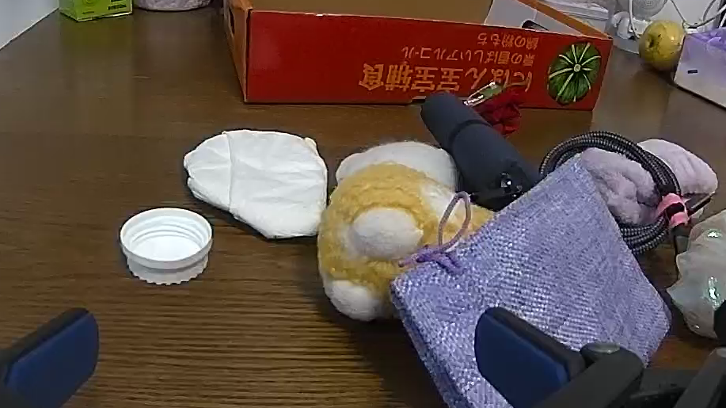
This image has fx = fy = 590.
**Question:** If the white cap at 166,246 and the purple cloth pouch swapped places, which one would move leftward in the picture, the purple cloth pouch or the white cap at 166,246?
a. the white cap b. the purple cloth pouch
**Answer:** b.

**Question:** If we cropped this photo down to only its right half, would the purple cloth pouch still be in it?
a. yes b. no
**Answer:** a.

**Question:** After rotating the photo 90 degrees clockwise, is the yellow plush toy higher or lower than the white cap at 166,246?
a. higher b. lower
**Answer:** b.

